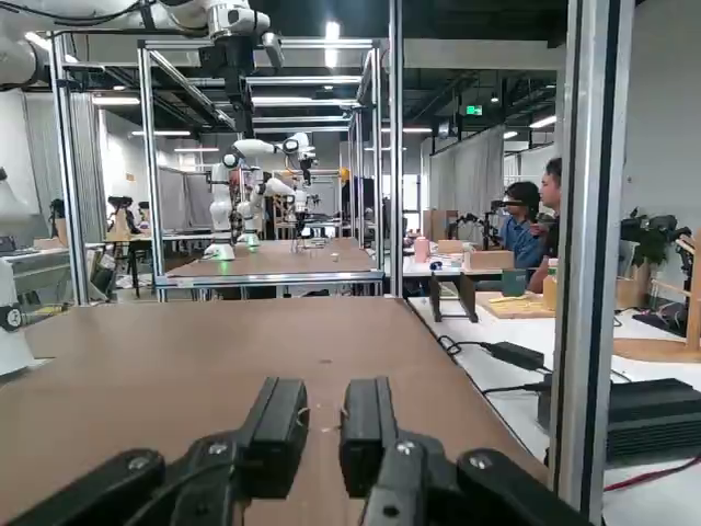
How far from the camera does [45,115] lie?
16.306 ft

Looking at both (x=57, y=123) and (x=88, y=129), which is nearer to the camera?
(x=57, y=123)

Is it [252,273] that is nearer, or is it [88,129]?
[252,273]

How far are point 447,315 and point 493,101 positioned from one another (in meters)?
5.951

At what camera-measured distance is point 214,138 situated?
20.891 ft

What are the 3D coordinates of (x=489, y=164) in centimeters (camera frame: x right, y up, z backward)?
(206.5, 156.8, -646.1)

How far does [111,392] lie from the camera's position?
2.652 ft

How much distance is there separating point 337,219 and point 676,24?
3.944 meters

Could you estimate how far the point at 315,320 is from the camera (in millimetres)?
1326

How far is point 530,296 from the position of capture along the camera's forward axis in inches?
62.10

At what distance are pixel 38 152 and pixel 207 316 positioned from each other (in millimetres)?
5089

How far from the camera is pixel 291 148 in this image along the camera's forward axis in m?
2.993

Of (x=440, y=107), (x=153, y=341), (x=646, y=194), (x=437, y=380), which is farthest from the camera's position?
(x=440, y=107)

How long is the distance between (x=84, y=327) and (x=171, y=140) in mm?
5601

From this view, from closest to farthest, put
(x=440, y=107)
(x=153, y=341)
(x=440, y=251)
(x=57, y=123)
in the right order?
(x=153, y=341) < (x=57, y=123) < (x=440, y=251) < (x=440, y=107)

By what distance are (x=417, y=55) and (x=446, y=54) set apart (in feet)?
1.193

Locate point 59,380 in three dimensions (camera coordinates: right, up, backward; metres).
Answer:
(-0.615, -0.237, -0.877)

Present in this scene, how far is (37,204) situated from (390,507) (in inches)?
247.90

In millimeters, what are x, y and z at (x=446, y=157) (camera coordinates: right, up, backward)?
(1433, 1710, -6564)

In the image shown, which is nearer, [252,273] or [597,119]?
[597,119]

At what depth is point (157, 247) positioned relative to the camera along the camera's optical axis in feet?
8.065

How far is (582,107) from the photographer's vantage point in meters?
0.390

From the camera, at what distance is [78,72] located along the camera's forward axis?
1.642 metres
